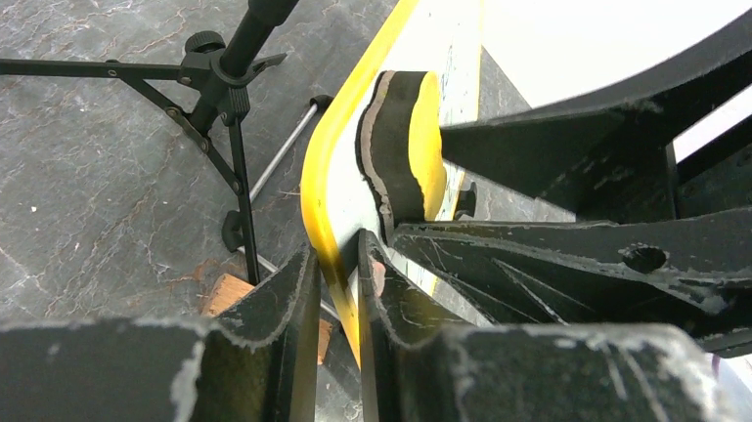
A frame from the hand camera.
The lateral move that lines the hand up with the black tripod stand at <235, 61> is 5 centimetres to the left.
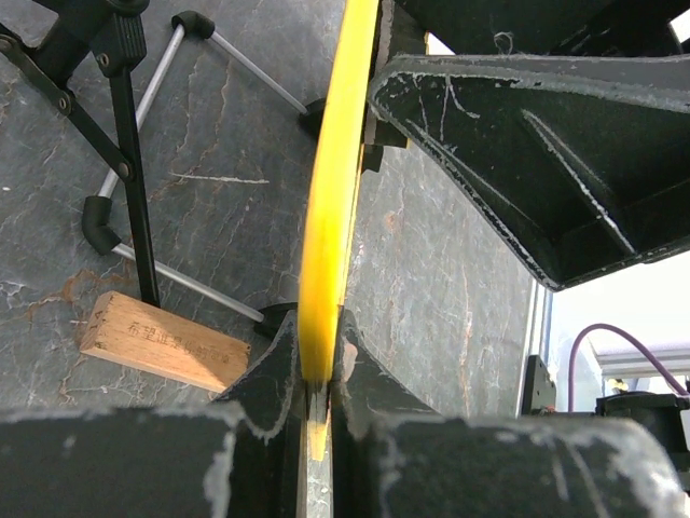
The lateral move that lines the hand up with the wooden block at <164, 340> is 7 centimetres to the left.
